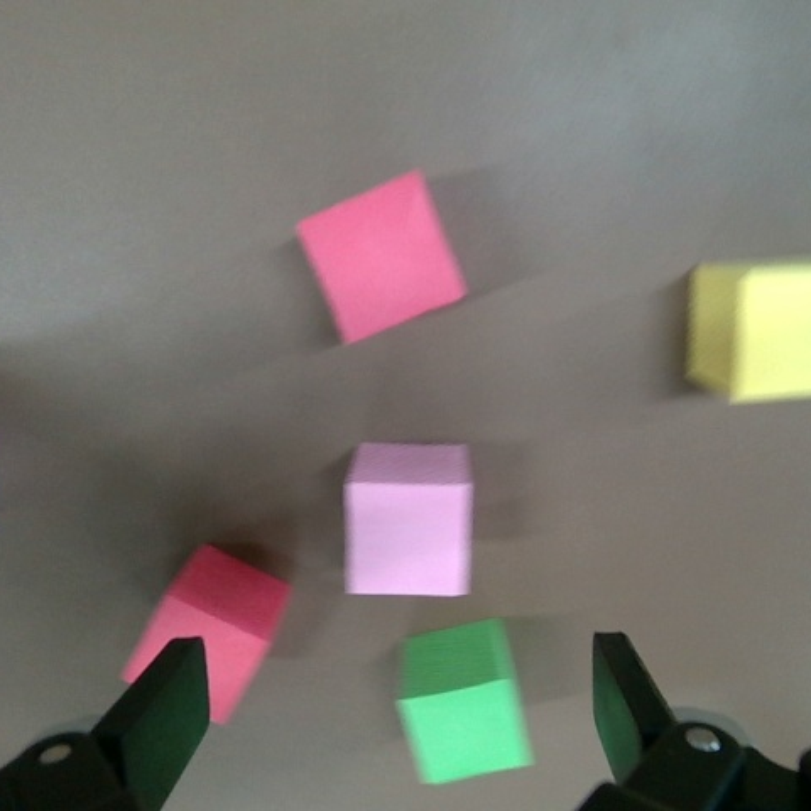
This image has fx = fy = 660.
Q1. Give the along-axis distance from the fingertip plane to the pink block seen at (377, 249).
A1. 0.142 m

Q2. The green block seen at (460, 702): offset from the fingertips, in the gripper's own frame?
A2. right by 0.022 m, down by 0.123 m and forward by 0.180 m

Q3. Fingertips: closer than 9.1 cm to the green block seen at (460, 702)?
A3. nope

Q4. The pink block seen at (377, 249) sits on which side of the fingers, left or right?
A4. left

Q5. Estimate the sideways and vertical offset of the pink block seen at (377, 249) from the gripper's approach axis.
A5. left by 0.017 m and up by 0.115 m

